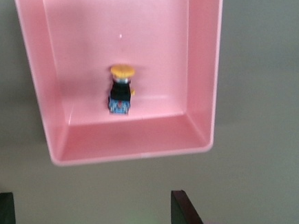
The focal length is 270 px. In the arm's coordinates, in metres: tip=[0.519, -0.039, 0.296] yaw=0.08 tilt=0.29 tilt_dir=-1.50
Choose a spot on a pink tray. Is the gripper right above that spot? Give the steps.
Pink tray: at (202, 42)
Going straight down, the gripper lands at: (101, 61)
Gap right in the image ≈ 0.145 m
Gap up in the image ≈ 0.041 m
Image right, in the arm's axes = (cos(yaw), sin(yaw)) = (cos(0.08), sin(0.08)) = (0.997, 0.080)
Image up, in the arm's axes = (-sin(yaw), cos(yaw)) = (-0.080, 0.997)
Move = gap right * image right + gap up * image up = 0.145 * (0.997, 0.080) + 0.041 * (-0.080, 0.997) = (0.141, 0.052) m
Goal = tip + move = (0.519, -0.039) + (0.141, 0.052) = (0.660, 0.013) m
Distance to move = sqrt(0.141^2 + 0.052^2) = 0.150 m
Lined up (within 0.02 m)? 0.150 >= 0.02, so no
